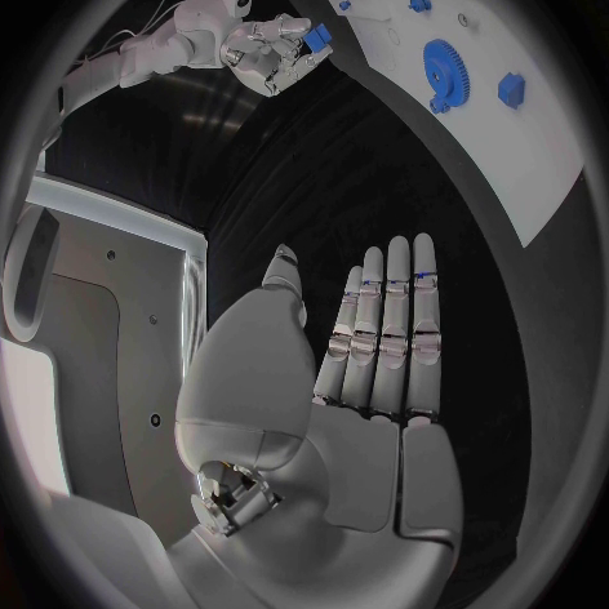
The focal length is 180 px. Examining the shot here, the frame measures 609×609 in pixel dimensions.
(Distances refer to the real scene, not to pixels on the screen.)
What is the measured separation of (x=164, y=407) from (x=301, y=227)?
1353mm

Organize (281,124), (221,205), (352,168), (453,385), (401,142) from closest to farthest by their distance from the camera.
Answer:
(453,385)
(401,142)
(352,168)
(281,124)
(221,205)

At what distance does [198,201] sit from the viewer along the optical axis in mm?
1260

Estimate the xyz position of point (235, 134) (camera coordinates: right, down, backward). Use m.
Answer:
(-0.470, -0.919, -0.923)

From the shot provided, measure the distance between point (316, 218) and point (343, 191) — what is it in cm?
14.2

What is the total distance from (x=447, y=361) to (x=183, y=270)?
176.7 centimetres

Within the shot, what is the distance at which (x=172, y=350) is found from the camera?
1.108m

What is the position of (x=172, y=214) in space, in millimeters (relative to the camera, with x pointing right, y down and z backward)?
(-1231, -663, -1275)

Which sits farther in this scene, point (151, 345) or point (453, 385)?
point (151, 345)

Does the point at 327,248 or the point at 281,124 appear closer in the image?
the point at 327,248

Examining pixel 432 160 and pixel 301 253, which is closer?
pixel 432 160

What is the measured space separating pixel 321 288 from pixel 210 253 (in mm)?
1234

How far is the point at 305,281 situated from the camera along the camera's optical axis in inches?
27.58

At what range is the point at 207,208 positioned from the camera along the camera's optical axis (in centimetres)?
133.9

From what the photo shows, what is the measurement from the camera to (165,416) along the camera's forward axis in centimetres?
93.7

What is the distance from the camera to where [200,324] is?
1309 mm

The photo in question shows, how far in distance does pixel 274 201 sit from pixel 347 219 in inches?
18.97

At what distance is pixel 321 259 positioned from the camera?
0.655 m

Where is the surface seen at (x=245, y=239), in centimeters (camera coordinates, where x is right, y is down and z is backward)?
(-36.9, -32.9, -103.8)

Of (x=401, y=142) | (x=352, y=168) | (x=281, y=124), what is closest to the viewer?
(x=401, y=142)

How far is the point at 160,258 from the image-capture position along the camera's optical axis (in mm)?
1184

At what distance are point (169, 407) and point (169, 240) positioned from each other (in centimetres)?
112.7

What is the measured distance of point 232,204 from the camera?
48.54 inches
